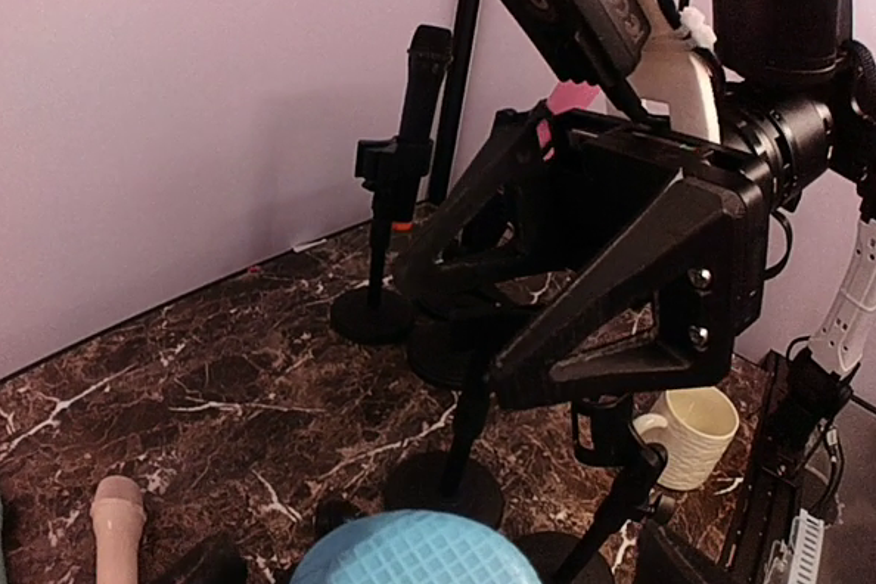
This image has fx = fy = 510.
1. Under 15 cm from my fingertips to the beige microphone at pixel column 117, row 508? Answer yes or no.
no
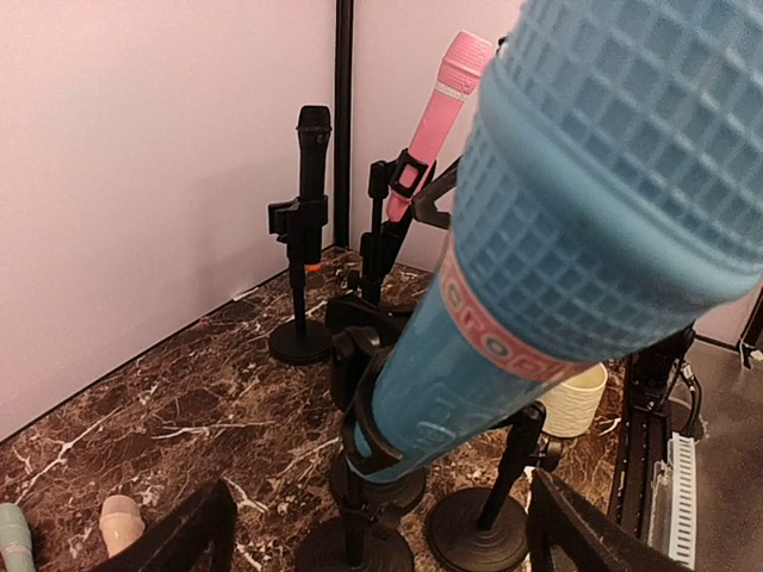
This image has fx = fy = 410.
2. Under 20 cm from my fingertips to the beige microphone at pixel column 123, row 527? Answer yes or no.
no
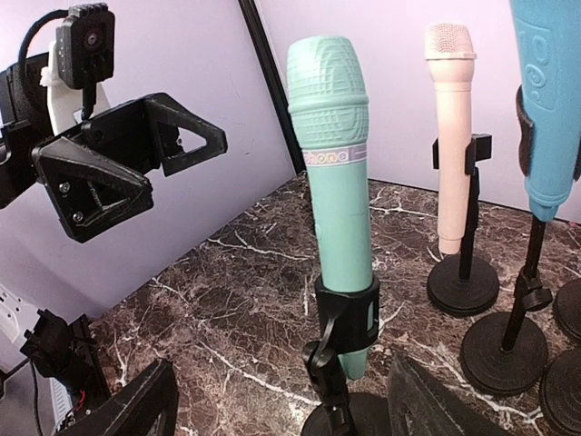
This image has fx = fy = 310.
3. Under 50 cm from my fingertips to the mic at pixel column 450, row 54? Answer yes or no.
yes
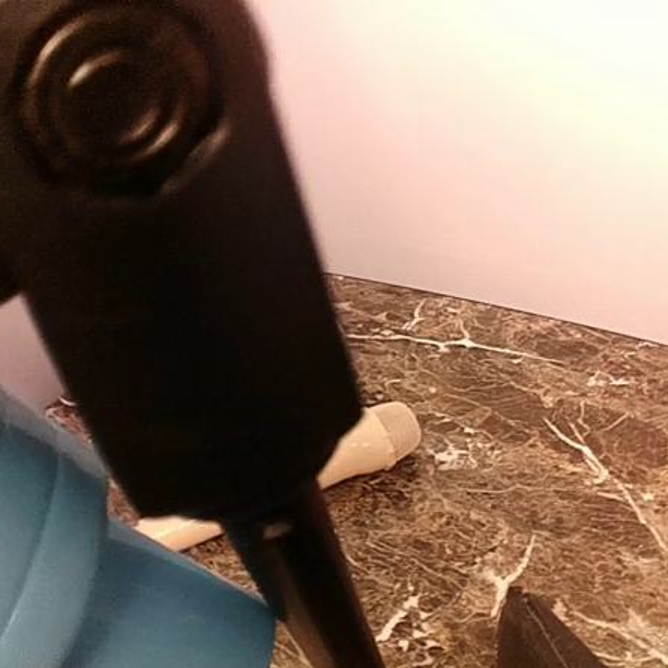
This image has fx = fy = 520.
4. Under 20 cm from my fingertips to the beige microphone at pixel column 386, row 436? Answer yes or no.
no
